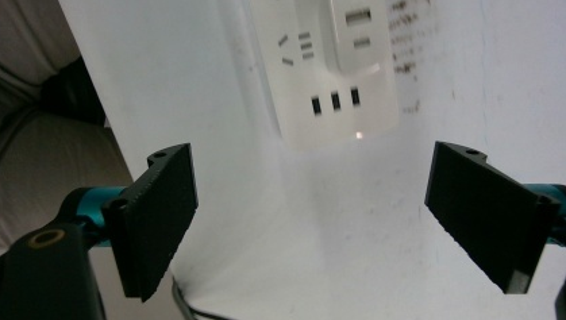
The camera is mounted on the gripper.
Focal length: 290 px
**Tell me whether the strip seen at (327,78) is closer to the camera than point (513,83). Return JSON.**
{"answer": true}

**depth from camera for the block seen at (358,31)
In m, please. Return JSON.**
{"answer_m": 0.194}

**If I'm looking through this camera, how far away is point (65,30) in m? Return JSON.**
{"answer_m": 0.344}

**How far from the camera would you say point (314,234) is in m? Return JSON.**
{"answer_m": 0.270}

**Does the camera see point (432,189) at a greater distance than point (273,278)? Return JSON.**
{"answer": false}

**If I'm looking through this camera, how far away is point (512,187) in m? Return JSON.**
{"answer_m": 0.072}

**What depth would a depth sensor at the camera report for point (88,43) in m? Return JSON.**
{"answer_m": 0.215}

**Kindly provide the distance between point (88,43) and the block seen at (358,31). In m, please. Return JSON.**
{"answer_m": 0.196}

